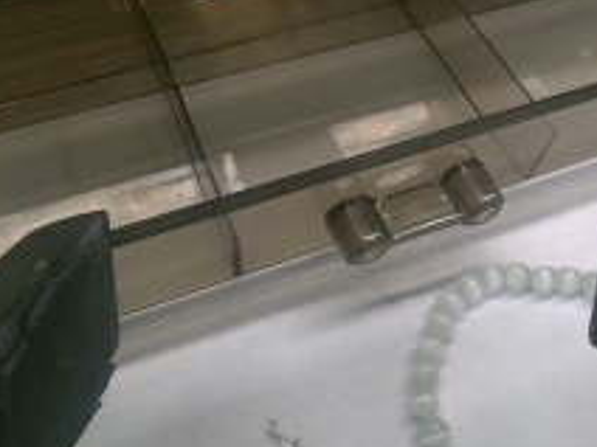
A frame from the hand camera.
Determine the additional camera distance of the surface at (550, 12) over the surface at (353, 181).
2.7 inches

what is distance of the small bar handle to the camera
4.7 inches

